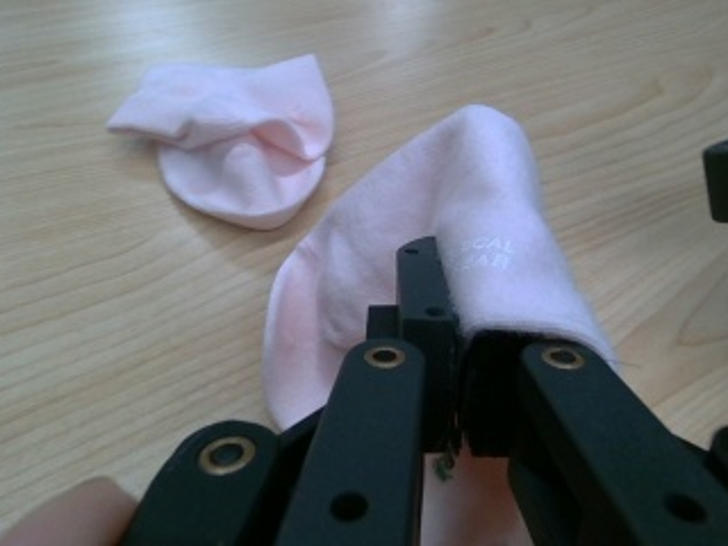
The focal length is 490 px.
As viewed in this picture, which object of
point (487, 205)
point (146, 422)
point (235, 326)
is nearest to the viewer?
point (487, 205)

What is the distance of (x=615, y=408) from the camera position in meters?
0.059

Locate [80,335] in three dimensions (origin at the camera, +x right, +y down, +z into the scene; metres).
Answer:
(-0.086, 0.019, 0.153)

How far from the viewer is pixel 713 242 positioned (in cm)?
19.4

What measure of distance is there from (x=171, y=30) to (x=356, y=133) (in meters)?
0.149

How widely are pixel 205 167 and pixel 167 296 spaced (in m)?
0.058

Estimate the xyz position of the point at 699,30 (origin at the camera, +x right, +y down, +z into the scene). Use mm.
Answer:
(248, -179, 347)

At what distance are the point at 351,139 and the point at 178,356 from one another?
12.8 cm

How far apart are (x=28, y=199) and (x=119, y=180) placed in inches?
1.27

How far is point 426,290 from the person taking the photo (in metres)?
0.084

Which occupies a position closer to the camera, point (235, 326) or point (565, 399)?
point (565, 399)

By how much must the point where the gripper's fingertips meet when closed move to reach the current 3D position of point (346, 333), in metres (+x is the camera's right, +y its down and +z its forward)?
(-0.021, 0.009, 0.016)

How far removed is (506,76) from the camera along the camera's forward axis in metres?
0.282

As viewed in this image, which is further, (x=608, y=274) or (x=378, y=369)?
(x=608, y=274)

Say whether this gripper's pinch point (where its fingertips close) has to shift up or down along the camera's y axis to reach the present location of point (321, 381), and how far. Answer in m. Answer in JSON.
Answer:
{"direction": "down", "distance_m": 0.022}

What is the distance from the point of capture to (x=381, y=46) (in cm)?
29.9

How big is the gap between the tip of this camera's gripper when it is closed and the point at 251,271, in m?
0.083

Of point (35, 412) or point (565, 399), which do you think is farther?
point (35, 412)

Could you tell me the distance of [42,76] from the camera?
0.255 meters

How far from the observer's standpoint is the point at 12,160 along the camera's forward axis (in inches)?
8.21

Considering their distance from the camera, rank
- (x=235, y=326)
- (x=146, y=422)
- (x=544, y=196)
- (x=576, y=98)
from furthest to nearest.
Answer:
(x=576, y=98), (x=544, y=196), (x=235, y=326), (x=146, y=422)

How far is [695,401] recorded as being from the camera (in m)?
0.145

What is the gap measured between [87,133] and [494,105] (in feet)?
0.645

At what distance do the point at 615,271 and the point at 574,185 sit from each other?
0.052 meters

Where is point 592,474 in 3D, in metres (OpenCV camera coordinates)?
(0.024, 0.021, 0.050)

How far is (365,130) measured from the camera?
0.236m

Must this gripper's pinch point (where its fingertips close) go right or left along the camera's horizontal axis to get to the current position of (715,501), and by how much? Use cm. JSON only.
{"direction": "right", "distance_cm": 1.7}
